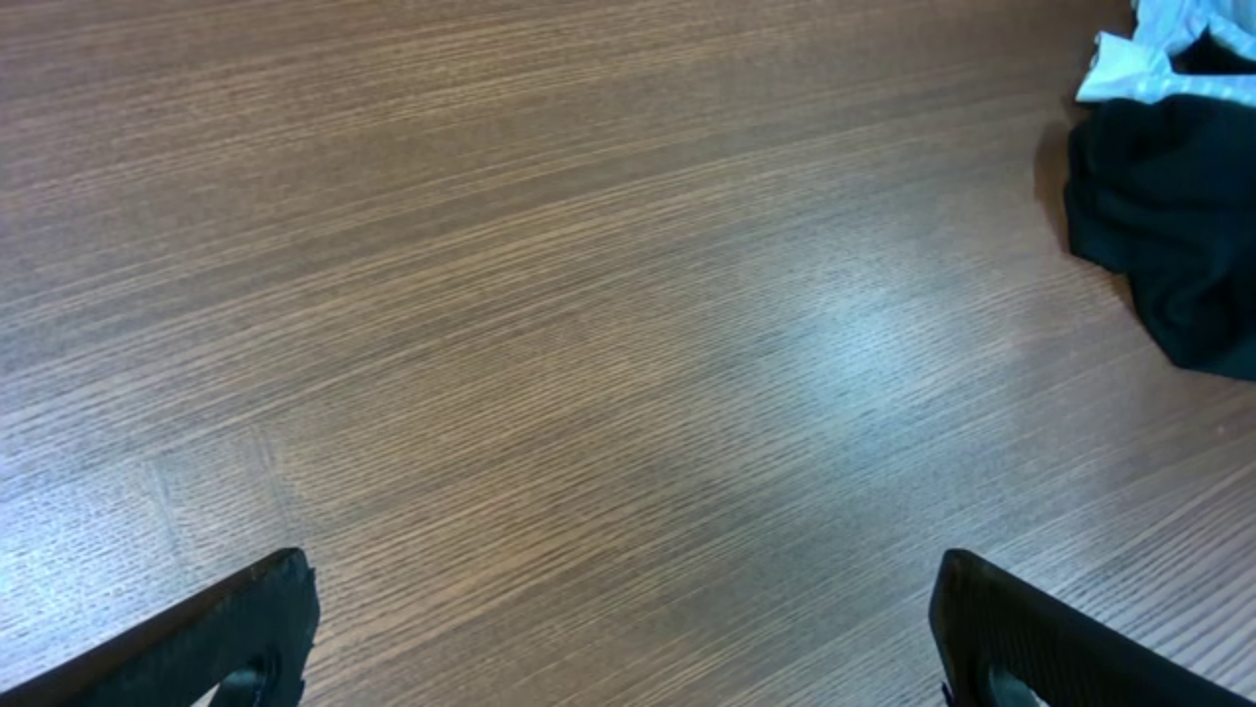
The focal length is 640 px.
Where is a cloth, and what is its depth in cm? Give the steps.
Position in the image: (1162, 158)
Edges: (1159, 103), (1159, 344)
Apparent size = 344 - 103 = 241 px
True size ≈ 14.2 cm
Distance = focal length * true size / apparent size = 640 * 14.2 / 241 = 37.7 cm
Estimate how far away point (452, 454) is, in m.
0.259
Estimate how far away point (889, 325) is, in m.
0.331
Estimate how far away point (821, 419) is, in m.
0.309
